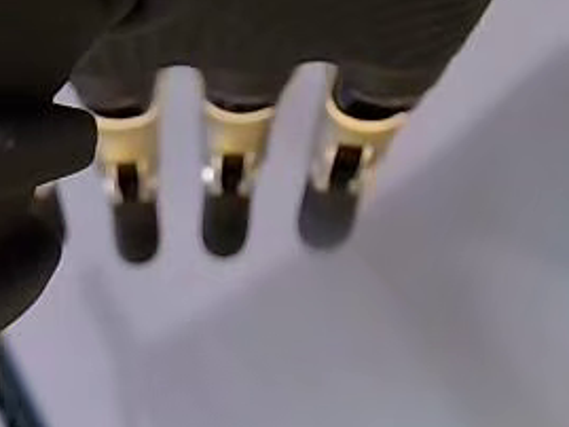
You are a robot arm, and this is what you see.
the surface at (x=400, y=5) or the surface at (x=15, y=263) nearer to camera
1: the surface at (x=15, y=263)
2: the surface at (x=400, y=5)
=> 1
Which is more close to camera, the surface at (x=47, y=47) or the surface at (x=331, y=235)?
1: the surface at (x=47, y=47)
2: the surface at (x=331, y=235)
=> 1
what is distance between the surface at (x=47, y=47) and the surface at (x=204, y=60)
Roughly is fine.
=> 4 cm
